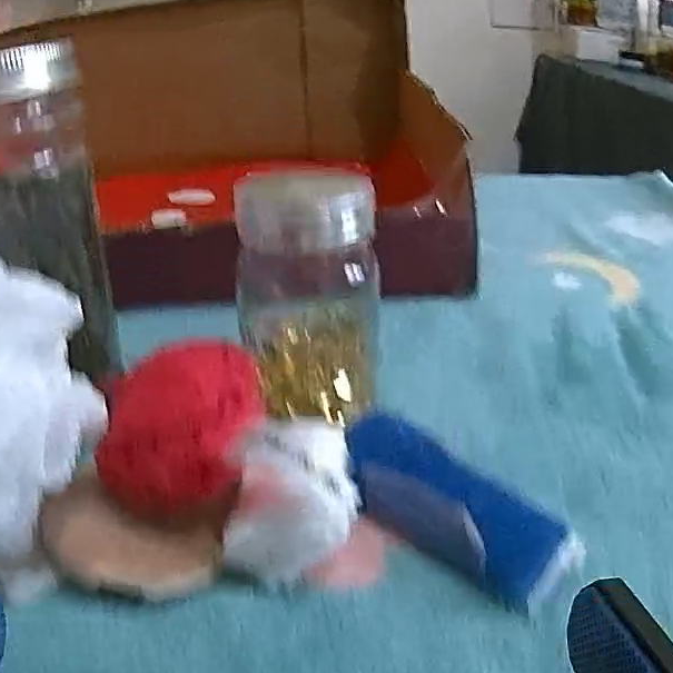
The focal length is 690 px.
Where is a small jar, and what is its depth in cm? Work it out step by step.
Pixel: (309, 277)
Edge pixels: (237, 298), (378, 296)
Size in pixels = √((378 - 237)² + (298 - 296)²) = 141 px
Real size ≈ 4.2 cm
Depth = focal length × real size / size in pixels = 690 × 4.2 / 141 = 20.6 cm
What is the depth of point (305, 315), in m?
0.196
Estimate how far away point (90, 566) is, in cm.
15.8
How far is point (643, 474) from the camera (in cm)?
18.7
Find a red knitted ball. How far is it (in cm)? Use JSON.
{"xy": [179, 413], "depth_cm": 16.2}
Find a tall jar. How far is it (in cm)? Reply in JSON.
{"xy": [0, 121], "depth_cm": 17.0}
